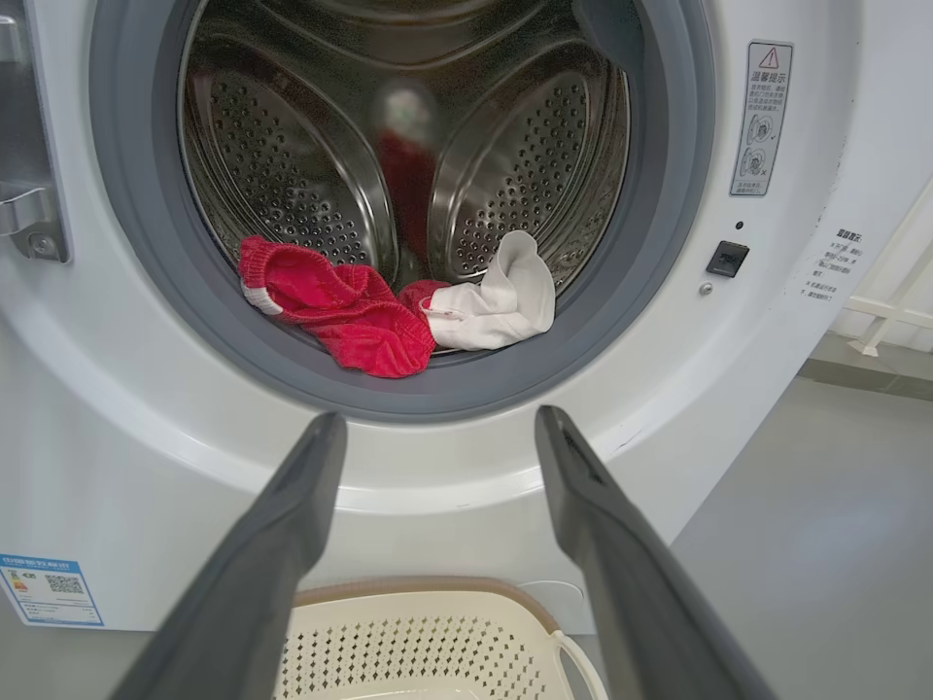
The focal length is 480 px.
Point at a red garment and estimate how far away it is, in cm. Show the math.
Pixel: (331, 299)
Edges: (244, 287), (431, 335)
Span in pixels = √((431 - 244)² + (335 - 287)²) = 193 px
Physical span ≈ 13.4 cm
Distance from the camera = focal length × physical span / span in pixels = 480 × 13.4 / 193 = 33.3 cm
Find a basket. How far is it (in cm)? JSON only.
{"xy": [422, 638], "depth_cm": 42.2}
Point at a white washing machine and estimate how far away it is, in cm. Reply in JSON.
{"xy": [59, 132], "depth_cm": 20.2}
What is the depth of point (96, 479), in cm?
29.4
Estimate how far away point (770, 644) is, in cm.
55.2
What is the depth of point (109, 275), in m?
0.24
